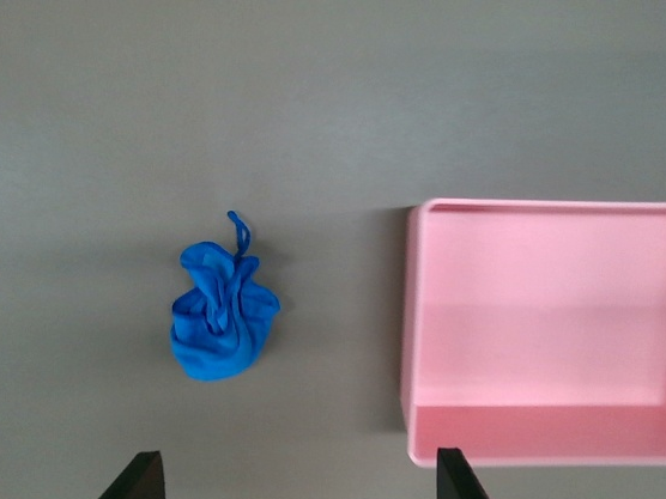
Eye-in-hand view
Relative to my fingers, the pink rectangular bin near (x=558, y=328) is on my right.
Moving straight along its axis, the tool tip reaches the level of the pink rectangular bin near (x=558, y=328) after 13.1 inches.
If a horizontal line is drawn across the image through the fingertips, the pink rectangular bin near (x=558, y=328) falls above it.
